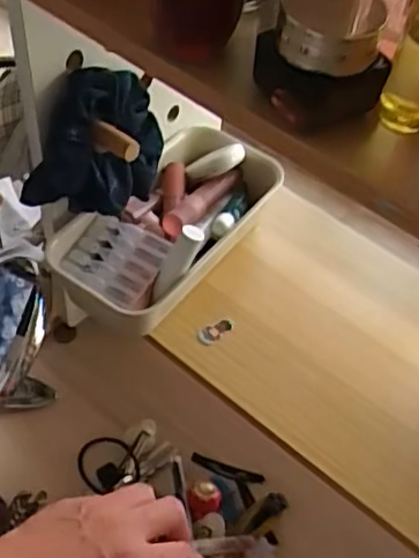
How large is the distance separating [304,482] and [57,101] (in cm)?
35.5

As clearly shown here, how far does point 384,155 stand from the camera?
0.31 meters

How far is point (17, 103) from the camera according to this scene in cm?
46.5

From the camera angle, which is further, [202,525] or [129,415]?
[129,415]

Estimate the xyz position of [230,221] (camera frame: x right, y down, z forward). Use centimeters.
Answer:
(1.6, -4.4, 53.2)

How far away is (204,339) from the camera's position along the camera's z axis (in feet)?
1.68

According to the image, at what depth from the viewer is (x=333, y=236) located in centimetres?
62.4

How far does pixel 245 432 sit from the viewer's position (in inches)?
22.17

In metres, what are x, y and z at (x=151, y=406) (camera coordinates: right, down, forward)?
(-0.050, 0.109, 0.572)

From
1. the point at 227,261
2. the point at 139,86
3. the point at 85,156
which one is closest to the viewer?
the point at 85,156

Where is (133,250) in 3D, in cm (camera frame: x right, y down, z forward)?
(-5.7, -2.1, 50.7)

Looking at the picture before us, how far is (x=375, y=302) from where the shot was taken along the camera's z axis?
57.4 centimetres

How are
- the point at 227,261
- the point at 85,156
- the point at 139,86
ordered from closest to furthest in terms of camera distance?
the point at 85,156 → the point at 139,86 → the point at 227,261

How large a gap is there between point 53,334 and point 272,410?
230mm

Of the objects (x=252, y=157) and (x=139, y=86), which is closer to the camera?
(x=139, y=86)

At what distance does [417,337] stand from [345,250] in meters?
0.11

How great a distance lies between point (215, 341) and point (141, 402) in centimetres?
10.6

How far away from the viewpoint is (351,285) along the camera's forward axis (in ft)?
1.91

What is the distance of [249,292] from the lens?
1.814ft

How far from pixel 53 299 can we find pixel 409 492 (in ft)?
1.10

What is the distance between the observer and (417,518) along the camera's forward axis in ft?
1.45

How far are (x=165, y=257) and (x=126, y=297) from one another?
4.2 centimetres
